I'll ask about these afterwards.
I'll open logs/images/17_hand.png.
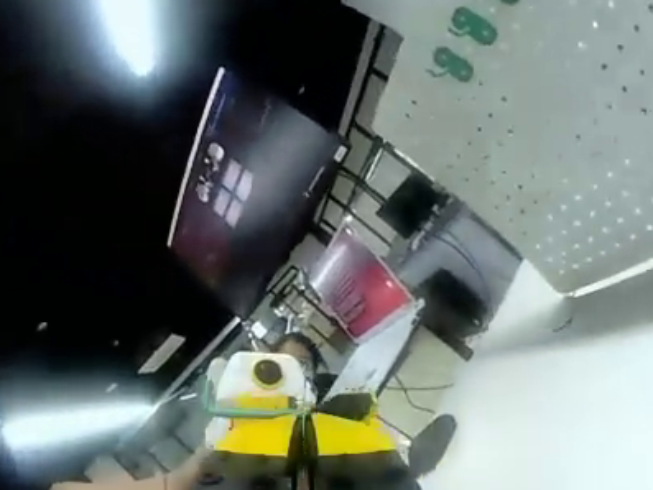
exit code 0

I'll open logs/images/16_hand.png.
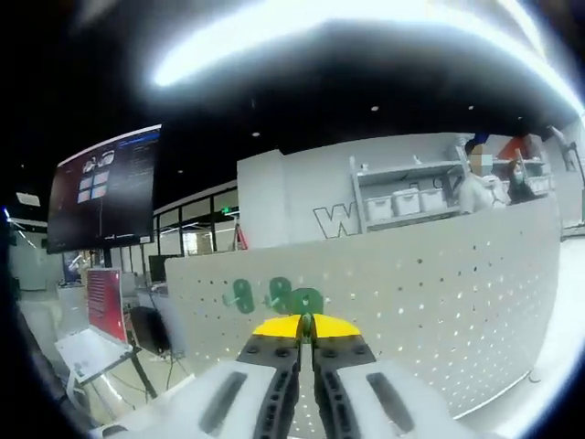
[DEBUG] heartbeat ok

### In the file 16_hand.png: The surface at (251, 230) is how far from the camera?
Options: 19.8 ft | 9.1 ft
9.1 ft

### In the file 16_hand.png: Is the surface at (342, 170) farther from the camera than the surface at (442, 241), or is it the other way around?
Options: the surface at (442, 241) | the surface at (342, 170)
the surface at (342, 170)

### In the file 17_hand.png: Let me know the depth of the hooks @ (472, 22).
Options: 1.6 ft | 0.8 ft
0.8 ft

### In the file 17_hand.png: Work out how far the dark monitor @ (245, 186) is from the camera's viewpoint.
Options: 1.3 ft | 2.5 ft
2.5 ft

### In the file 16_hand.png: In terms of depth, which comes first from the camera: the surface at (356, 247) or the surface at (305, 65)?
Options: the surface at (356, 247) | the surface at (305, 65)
the surface at (356, 247)

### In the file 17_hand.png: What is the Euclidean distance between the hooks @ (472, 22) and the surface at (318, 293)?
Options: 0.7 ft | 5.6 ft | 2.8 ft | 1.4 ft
2.8 ft

